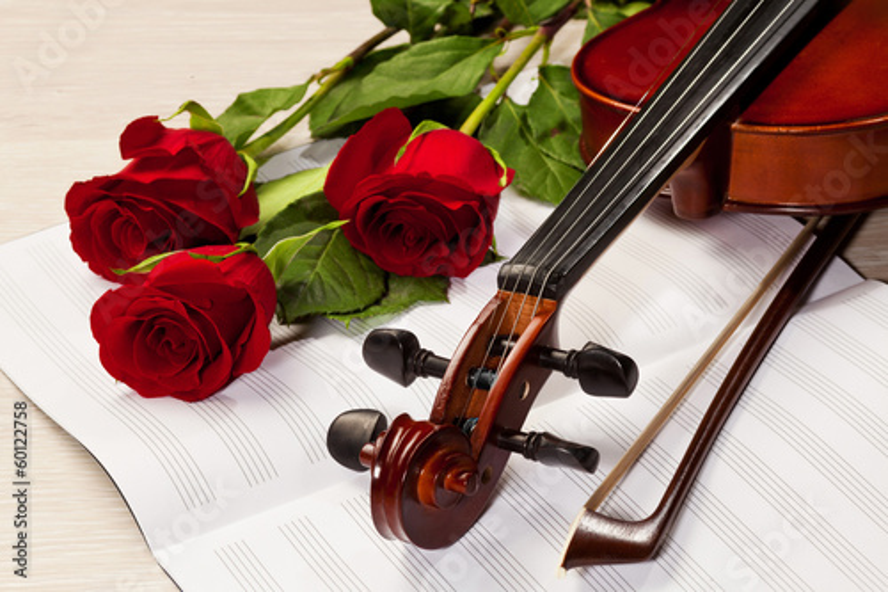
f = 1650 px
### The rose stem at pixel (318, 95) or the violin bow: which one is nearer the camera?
violin bow

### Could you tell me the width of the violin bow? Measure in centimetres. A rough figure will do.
2

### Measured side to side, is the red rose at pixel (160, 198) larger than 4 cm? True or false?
true

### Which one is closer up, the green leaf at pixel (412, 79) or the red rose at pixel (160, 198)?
red rose

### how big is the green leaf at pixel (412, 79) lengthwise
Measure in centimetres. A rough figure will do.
10

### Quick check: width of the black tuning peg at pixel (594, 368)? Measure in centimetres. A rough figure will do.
2

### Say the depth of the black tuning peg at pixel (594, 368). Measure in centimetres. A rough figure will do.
59

